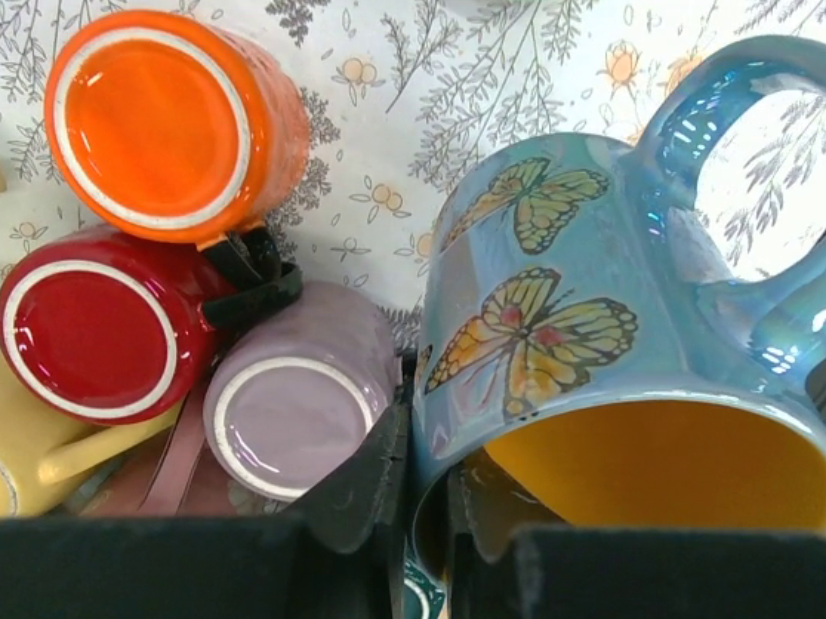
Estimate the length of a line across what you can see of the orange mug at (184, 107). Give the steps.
True size ≈ 8.0 cm
Endpoints: (143, 236), (210, 27)
Size in pixels = √((210 − 143)² + (236 − 27)²) = 219 px
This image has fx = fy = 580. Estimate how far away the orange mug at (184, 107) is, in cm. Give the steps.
Depth = focal length × true size ÷ size in pixels = 580 × 8.0 ÷ 219 = 21.2 cm
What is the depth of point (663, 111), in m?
0.132
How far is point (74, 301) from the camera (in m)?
0.230
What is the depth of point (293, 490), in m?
0.266
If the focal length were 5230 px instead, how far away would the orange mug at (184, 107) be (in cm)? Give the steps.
Depth = focal length × true size ÷ size in pixels = 5230 × 8.0 ÷ 219 = 191.1 cm
